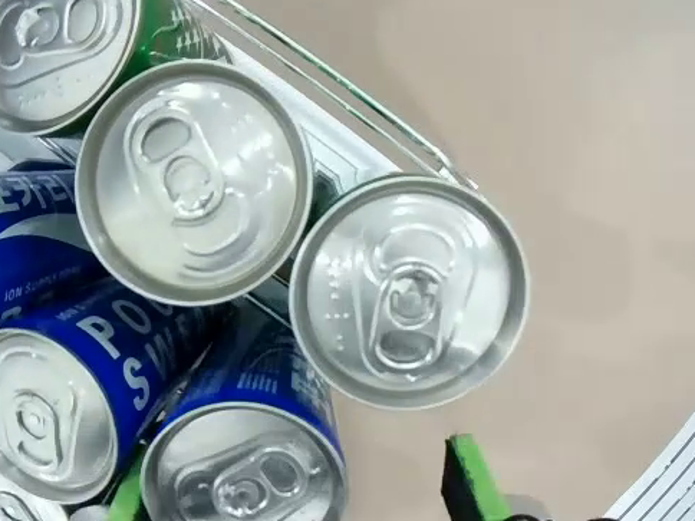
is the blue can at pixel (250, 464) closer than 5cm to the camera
no
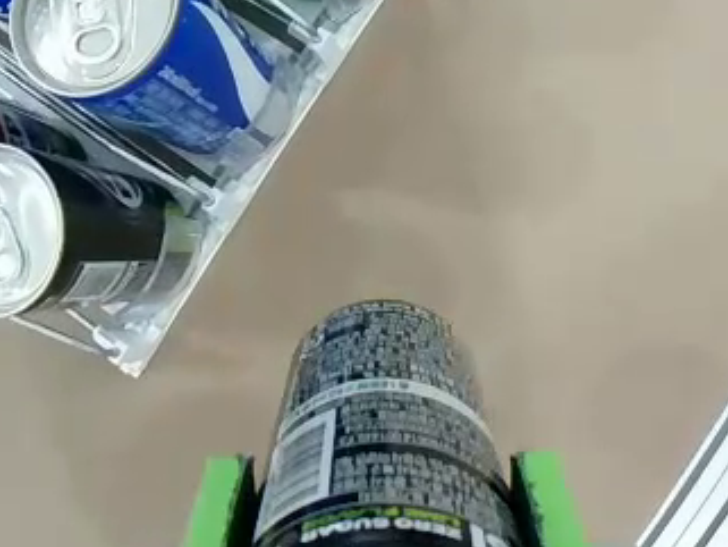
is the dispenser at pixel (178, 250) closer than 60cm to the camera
yes
